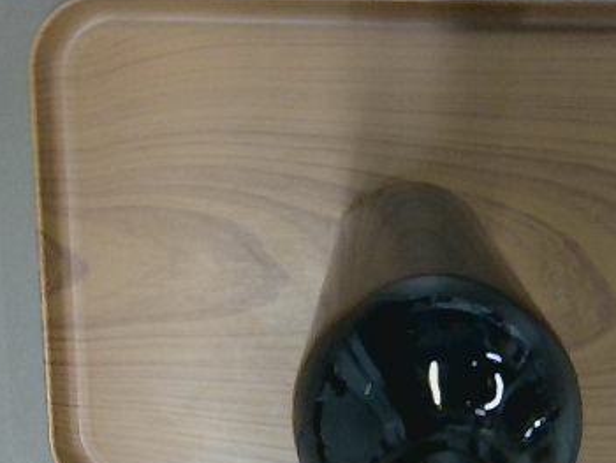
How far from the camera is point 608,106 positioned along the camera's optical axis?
337mm

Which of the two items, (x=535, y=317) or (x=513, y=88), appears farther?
(x=513, y=88)

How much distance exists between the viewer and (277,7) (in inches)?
13.75

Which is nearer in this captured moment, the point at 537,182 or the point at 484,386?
the point at 484,386

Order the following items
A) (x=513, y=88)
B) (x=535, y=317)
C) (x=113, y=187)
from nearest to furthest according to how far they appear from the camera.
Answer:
(x=535, y=317), (x=513, y=88), (x=113, y=187)

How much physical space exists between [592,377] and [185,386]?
182 millimetres

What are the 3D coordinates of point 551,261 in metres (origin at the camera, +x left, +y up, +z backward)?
(-0.106, -0.013, -0.345)

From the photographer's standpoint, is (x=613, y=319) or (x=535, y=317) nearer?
(x=535, y=317)

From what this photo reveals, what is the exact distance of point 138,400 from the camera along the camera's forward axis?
0.374 metres

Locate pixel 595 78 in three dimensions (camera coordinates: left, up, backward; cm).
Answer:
(-12.1, 6.5, -33.6)

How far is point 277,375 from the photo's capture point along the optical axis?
365mm

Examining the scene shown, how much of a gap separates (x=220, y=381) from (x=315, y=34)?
0.514 feet

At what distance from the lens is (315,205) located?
35.6 cm

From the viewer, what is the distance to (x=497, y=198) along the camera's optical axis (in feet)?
1.135

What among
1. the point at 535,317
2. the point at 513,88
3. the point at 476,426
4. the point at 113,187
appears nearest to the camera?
the point at 476,426

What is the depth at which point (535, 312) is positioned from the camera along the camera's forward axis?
7.86 inches

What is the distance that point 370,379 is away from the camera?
0.621ft

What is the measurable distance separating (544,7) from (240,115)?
0.443 ft

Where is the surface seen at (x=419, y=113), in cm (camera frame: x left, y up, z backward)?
(-4.8, 5.0, -34.7)

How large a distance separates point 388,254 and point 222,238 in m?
0.138

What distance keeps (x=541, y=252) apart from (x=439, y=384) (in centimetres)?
18.1

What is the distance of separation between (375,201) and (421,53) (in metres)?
0.067

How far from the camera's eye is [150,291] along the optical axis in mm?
368
